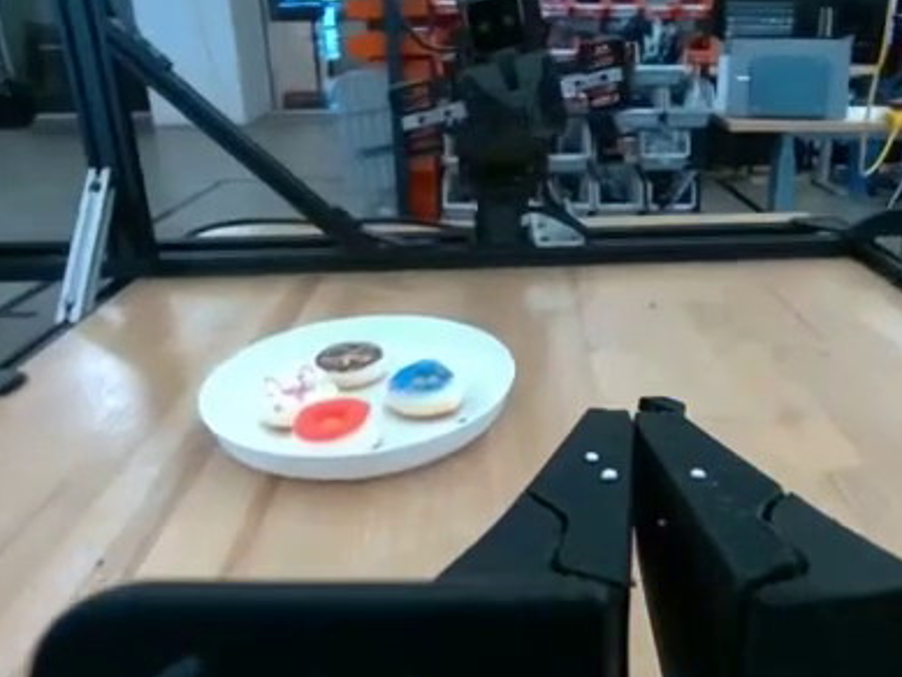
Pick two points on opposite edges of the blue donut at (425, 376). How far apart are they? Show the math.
Physical span ≈ 3.8 cm
Opposite edges: (393, 376), (453, 376)
Span in pixels = 453 − 393 = 60 px
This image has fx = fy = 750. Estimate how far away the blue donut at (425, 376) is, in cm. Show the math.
Distance = focal length × physical span ÷ span in pixels = 750 × 3.8 ÷ 60 = 47.5 cm
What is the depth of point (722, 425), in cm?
45.4
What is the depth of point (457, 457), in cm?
42.5
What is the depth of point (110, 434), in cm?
45.2
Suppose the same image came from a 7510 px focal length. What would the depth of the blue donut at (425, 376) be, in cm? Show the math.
Distance = focal length × physical span ÷ span in pixels = 7510 × 3.8 ÷ 60 = 475.6 cm
